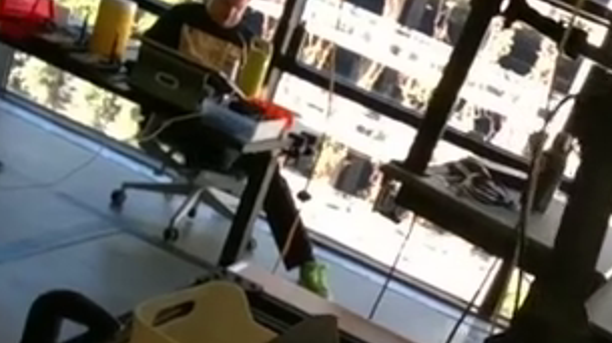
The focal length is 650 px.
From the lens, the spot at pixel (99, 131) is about 4.02 m away.
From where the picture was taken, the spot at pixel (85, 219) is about 3.19 m away.
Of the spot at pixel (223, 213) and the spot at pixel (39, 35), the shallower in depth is the spot at pixel (39, 35).
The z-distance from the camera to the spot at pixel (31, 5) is 2.49 m.
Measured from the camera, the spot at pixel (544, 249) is 1.07 m away.
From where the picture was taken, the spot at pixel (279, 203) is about 2.66 m away.
